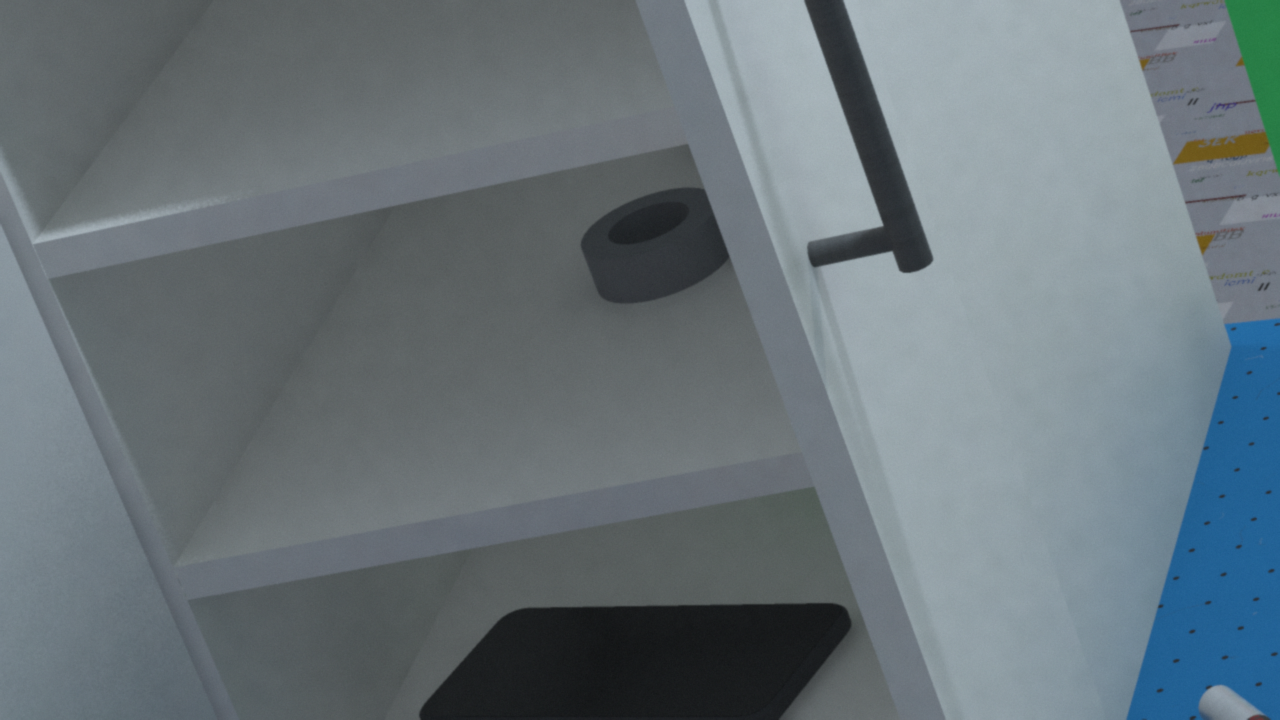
Find the distance between the phone at (642, 663) and the camera. Answer in m. No need to be exact. Answer: 1.8 m
How much distance separates the camera from the spot at (370, 717)? Answer in m. No need to be exact. Answer: 1.8 m
Estimate depth: the spot at (118, 605). Answer in m. No need to be exact. Answer: 1.7 m
